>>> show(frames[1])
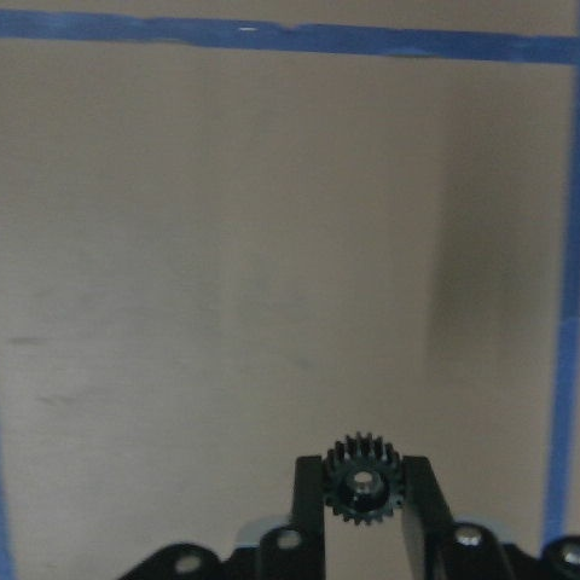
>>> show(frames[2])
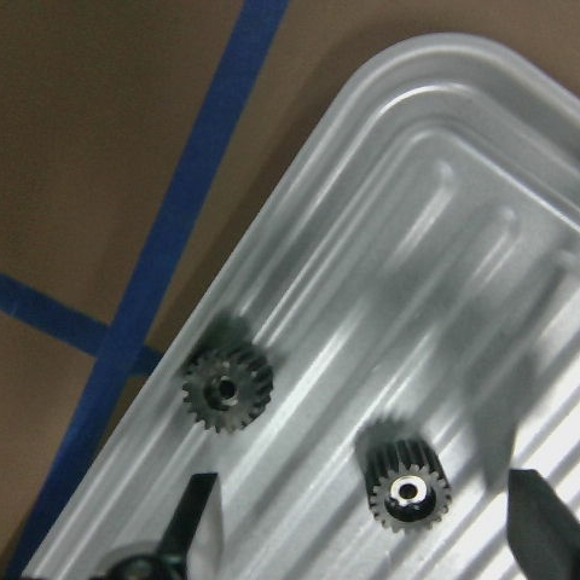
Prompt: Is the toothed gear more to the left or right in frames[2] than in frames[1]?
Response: left

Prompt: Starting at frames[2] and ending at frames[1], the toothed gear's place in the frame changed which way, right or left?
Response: right

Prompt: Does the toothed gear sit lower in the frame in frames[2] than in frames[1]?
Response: no

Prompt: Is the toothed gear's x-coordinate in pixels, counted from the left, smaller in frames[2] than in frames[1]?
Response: yes

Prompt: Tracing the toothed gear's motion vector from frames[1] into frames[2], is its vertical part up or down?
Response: up

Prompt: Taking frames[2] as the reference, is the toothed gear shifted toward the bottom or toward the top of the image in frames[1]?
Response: toward the bottom

